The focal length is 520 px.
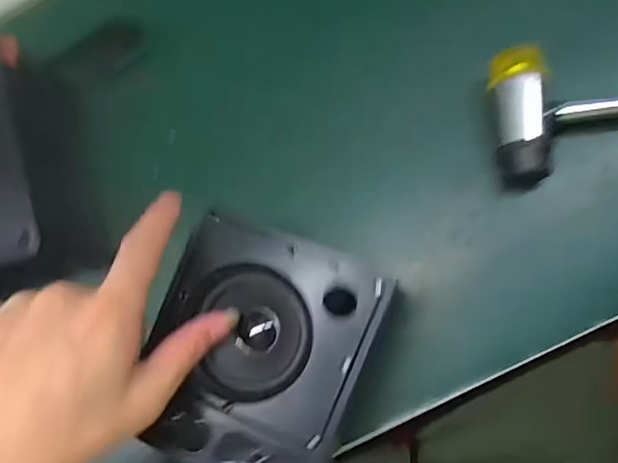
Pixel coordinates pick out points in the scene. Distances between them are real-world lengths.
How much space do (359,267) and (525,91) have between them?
0.152 m

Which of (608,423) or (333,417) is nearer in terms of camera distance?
(333,417)

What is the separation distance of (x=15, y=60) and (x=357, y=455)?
0.450 meters

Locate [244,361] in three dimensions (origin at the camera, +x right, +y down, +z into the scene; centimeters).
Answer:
(-3.6, 7.8, 30.0)

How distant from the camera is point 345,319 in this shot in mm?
276

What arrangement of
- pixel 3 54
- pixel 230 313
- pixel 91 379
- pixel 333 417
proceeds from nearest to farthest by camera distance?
pixel 91 379, pixel 333 417, pixel 230 313, pixel 3 54

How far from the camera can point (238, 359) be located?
11.84 inches

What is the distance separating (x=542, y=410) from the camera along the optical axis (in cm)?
48.9

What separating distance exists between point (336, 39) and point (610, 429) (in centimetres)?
44.3

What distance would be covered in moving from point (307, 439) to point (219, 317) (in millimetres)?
84

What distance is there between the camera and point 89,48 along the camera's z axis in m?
0.402

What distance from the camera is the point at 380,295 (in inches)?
10.84

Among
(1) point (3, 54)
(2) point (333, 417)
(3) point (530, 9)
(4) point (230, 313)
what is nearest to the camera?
(2) point (333, 417)

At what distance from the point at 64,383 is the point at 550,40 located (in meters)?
0.429

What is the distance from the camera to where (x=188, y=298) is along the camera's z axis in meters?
0.302

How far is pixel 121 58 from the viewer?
1.355 feet

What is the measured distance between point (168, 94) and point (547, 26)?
308 mm

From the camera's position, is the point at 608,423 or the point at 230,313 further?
the point at 608,423

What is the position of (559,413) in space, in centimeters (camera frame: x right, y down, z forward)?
(25.9, 18.9, 47.8)

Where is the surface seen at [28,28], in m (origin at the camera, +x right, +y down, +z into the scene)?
(-0.171, -0.121, 0.382)

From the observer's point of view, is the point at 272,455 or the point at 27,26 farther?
the point at 27,26

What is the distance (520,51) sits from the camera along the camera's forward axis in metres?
0.325

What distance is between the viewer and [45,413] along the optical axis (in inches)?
8.99
